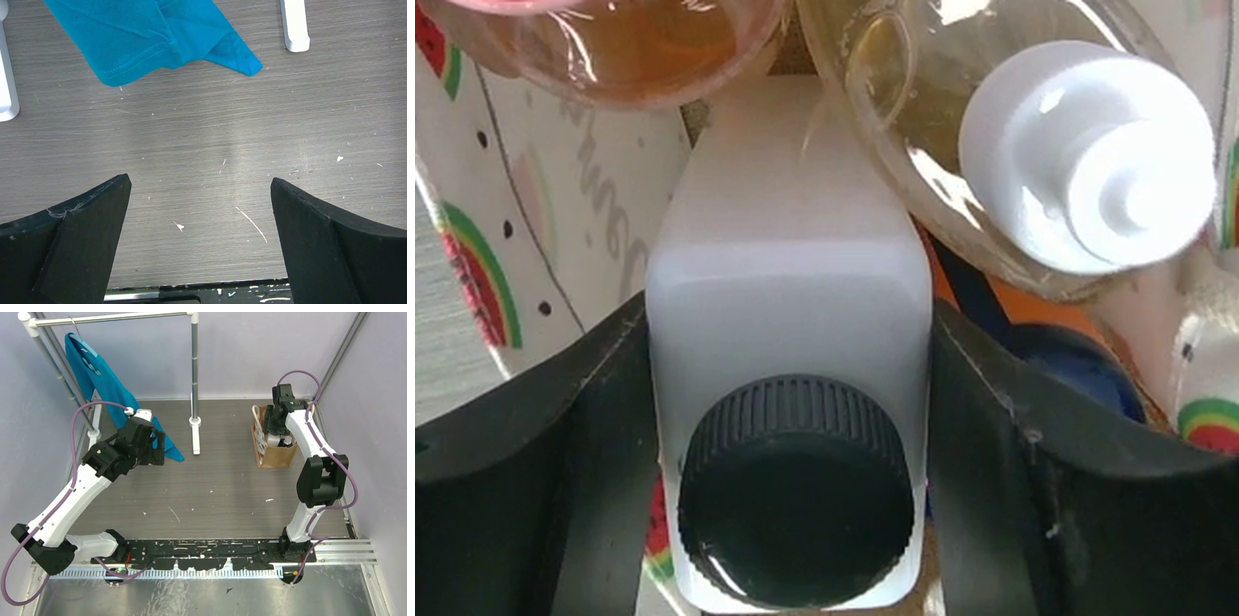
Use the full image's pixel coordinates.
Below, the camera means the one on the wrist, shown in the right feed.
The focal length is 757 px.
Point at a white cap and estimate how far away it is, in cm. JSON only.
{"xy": [1006, 115], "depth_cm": 10.2}
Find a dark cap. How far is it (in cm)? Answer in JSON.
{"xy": [796, 498], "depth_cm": 10.8}
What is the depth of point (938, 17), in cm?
12.3
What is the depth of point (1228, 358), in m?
0.161
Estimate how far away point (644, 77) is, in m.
0.112
